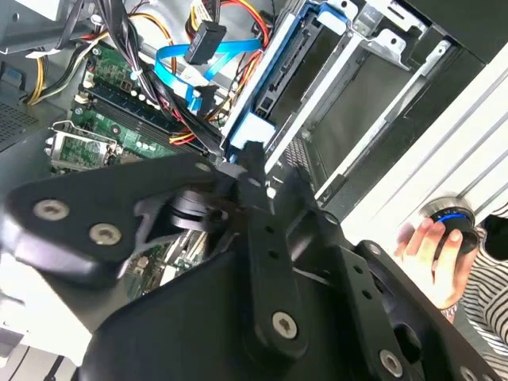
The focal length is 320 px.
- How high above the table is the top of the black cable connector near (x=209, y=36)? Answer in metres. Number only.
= 0.180
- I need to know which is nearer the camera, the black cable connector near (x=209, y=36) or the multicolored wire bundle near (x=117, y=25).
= black cable connector
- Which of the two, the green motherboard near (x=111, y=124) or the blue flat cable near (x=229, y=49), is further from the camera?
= green motherboard
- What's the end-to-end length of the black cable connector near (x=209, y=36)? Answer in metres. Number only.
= 0.024
